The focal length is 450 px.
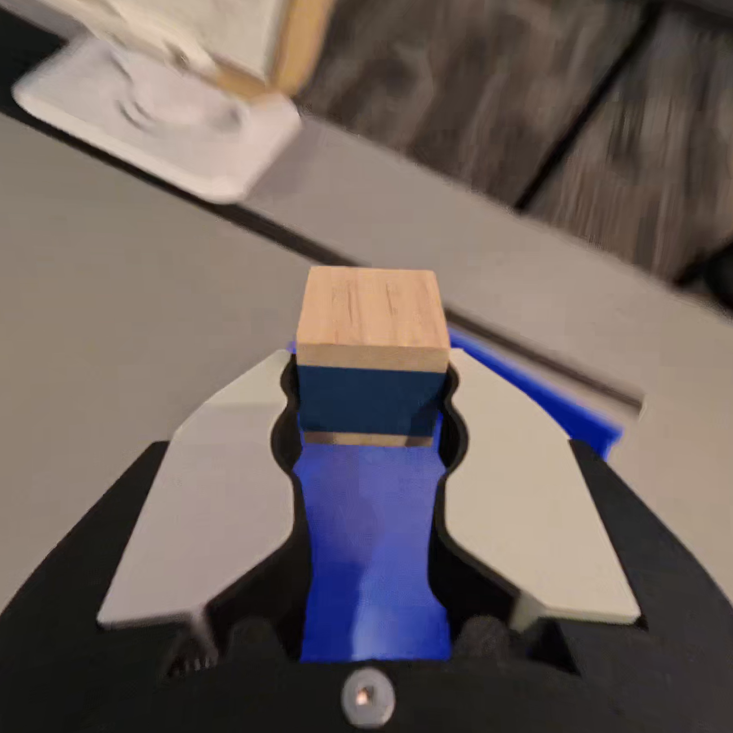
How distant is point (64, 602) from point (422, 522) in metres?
0.30

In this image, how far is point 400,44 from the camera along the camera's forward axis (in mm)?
1869

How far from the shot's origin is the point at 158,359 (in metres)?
0.36

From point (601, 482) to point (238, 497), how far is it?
2.60 inches

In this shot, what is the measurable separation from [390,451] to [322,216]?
242 mm

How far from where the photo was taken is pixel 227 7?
11.46 inches

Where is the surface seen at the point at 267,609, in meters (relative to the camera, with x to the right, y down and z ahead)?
(-0.016, 0.039, 0.071)

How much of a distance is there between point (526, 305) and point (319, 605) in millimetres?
333

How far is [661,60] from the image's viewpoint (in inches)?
89.16

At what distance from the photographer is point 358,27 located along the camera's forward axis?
73.29 inches

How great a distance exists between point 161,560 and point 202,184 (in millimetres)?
432

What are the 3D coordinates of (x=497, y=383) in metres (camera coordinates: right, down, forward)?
(0.032, 0.005, 0.111)

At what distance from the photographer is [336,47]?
1.77m

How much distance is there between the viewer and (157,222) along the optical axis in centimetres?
41.1

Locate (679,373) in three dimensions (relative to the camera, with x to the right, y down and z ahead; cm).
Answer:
(32.1, 0.9, 45.9)

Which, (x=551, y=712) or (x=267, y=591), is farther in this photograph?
(x=267, y=591)

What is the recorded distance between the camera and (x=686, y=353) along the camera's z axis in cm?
47.4

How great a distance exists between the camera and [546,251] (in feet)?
1.63

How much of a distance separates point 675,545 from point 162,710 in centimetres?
7.5
